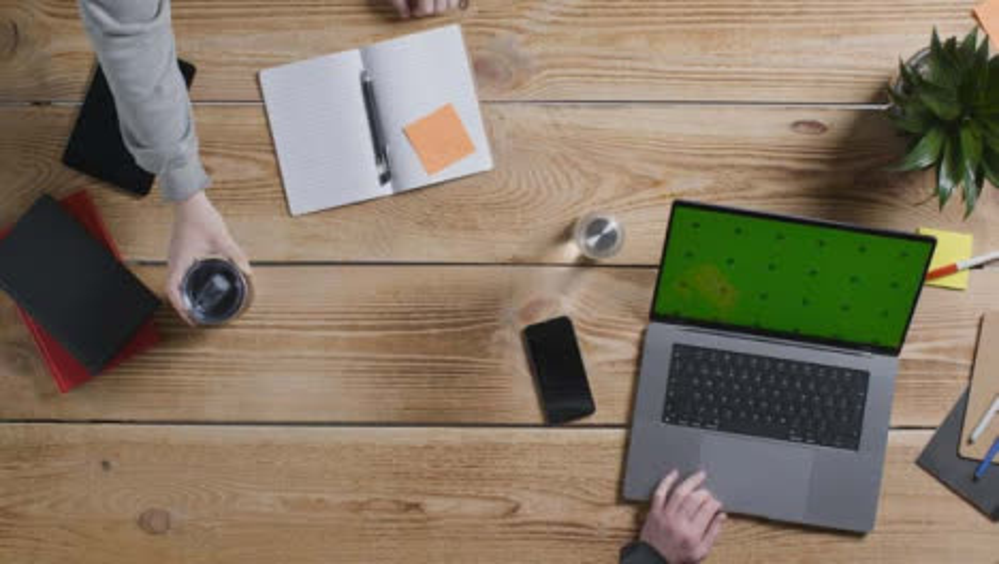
Find the distance between the black pen and the camera. (Unit: meters)
Answer: 1.96 metres
Report the point-to-point distance between the black notebook at pixel (107, 139) and the laptop at pixel (773, 364). (Unit: meters)
Answer: 0.98 metres
What depth would a depth sensor at the camera report for the laptop keyboard? (Unit: meters)
Answer: 1.94 metres
